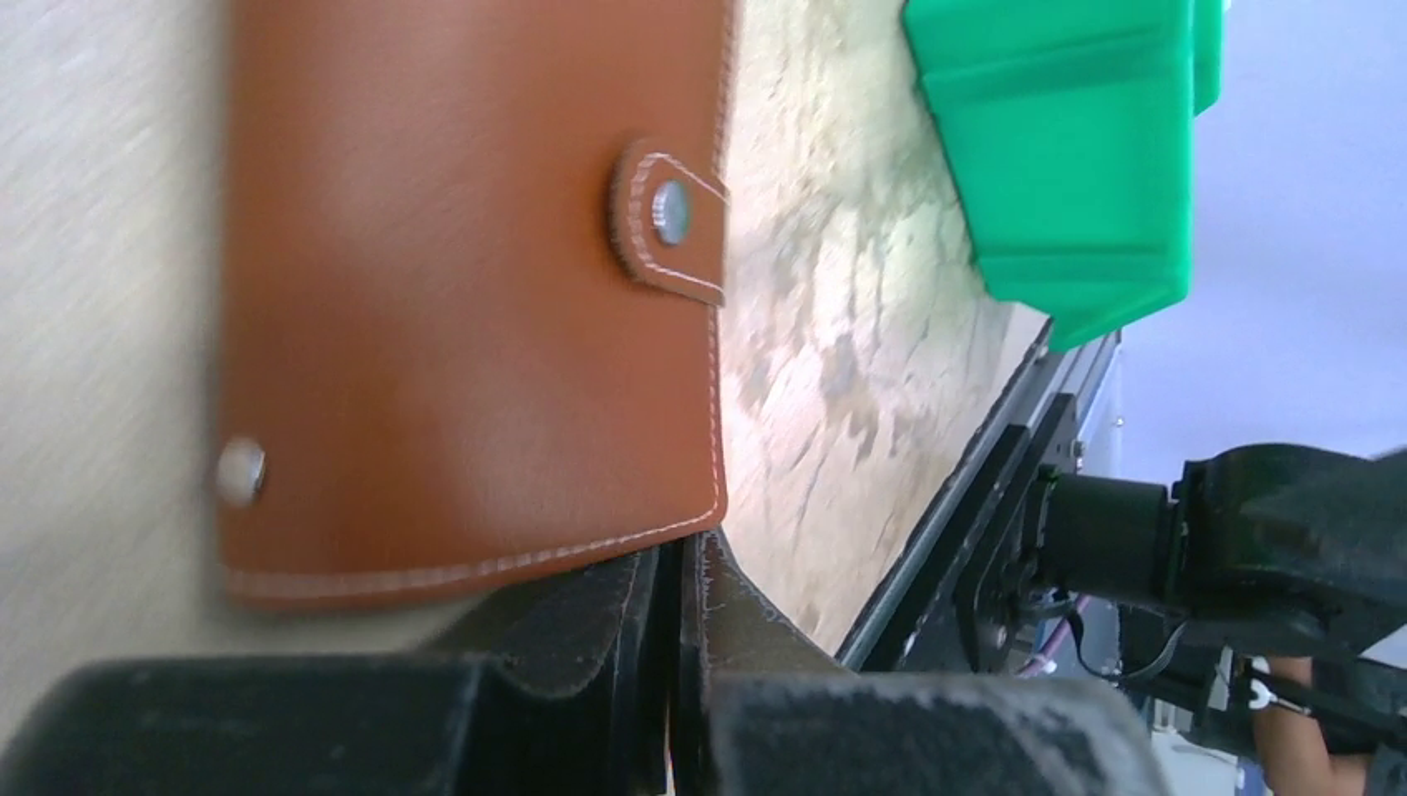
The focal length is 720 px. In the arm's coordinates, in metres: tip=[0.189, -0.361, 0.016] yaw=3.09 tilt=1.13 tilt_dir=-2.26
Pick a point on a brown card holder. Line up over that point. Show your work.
Brown card holder: at (477, 199)
Spot straight below the gripper: (645, 514)
Error right in the image: about -0.059 m
Error up in the image: about 0.051 m
Image right, in the arm's axes = (cos(yaw), sin(yaw)) = (cos(3.09), sin(3.09)) = (-0.999, 0.052)
Image up, in the arm's axes = (-sin(yaw), cos(yaw)) = (-0.052, -0.999)
Move = error right * image right + error up * image up = -0.059 * (-0.999, 0.052) + 0.051 * (-0.052, -0.999) = (0.056, -0.054) m
New position = tip + move = (0.189, -0.361) + (0.056, -0.054) = (0.245, -0.415) m
Length of the move = sqrt(0.056^2 + (-0.054)^2) = 0.078 m
Lined up before the move (within 0.02 m)? 0.078 >= 0.02, so no
